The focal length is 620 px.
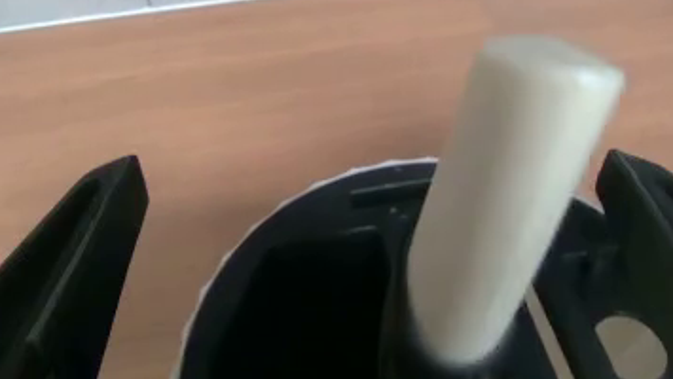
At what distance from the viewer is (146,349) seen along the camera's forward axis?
0.362 metres

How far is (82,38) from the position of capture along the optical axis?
0.552 m

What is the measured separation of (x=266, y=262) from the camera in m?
0.171

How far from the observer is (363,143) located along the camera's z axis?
47.4cm

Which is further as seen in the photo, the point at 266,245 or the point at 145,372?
the point at 145,372

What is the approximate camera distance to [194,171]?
45.3cm

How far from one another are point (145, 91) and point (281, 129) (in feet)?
0.407

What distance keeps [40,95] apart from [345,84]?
0.830 feet

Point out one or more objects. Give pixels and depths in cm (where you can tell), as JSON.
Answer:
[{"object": "pale utensil", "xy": [503, 213]}, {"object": "white holder", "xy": [198, 364], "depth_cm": 15.0}]

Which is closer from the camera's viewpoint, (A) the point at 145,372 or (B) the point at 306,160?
(A) the point at 145,372

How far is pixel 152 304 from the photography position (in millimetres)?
381

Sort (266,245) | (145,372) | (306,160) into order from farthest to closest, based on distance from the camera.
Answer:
(306,160) → (145,372) → (266,245)

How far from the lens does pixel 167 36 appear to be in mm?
555

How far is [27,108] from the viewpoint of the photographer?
19.34 inches

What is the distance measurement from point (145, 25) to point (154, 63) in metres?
0.059

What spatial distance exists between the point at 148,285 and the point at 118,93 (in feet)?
0.629

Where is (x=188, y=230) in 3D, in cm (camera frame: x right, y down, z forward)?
(-10.1, 2.8, 41.9)

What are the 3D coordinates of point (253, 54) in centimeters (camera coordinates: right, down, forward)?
(-7.3, -12.0, 54.1)
